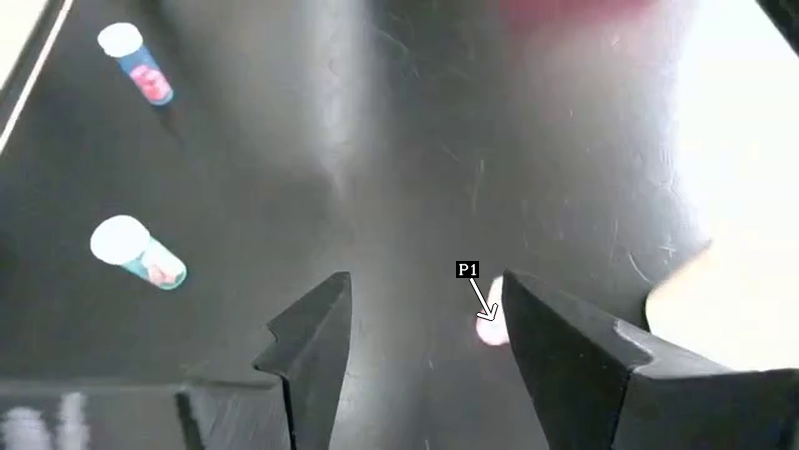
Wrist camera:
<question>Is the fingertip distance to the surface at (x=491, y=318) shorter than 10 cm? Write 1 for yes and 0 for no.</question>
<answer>0</answer>
